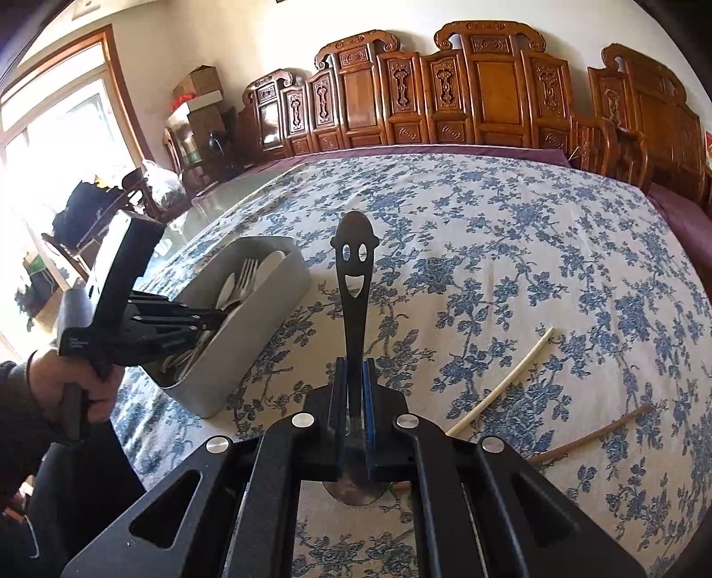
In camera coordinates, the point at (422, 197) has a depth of 41.9 cm.
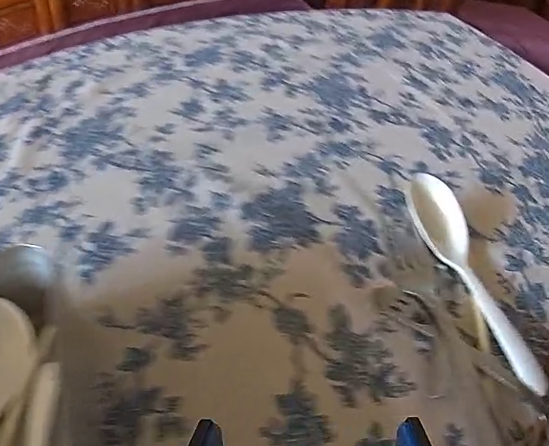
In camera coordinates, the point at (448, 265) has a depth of 26.5 cm.
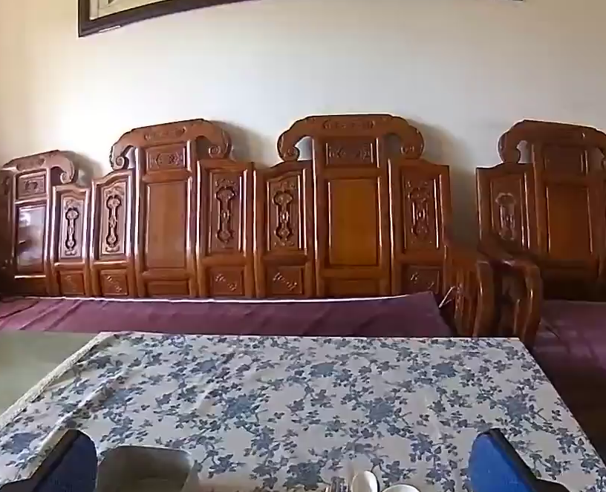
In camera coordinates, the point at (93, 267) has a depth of 176.7 cm.
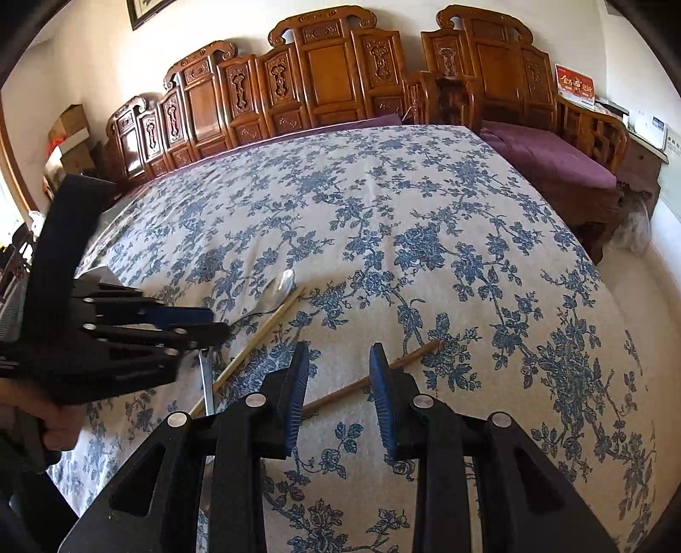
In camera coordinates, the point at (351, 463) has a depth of 12.5 cm.
